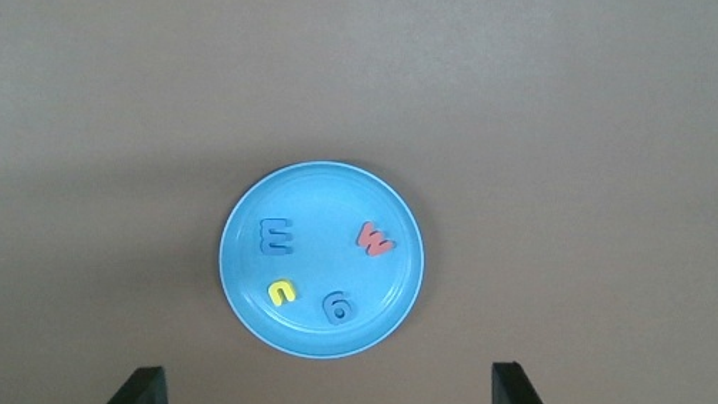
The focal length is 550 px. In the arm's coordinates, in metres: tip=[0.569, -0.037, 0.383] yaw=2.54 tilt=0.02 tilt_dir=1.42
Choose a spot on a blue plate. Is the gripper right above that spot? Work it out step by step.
Blue plate: pixel (323, 194)
Going straight down, the gripper lands at: (349, 181)
Gap right in the picture ≈ -0.026 m
Gap up in the picture ≈ -0.013 m
Picture right, in the arm's axes = (cos(yaw), sin(yaw)) = (cos(2.54), sin(2.54)) = (-0.824, 0.566)
Picture up, in the arm's axes = (-sin(yaw), cos(yaw)) = (-0.566, -0.824)
Move = gap right × picture right + gap up × picture up = -0.026 × (-0.824, 0.566) + (-0.013) × (-0.566, -0.824) = (0.029, -0.004) m
Goal = tip + move = (0.569, -0.037) + (0.029, -0.004) = (0.598, -0.041) m
Length of the move = √(0.029² + (-0.004)²) = 0.029 m
Lined up (within 0.02 m)? 0.029 ≥ 0.02, so no
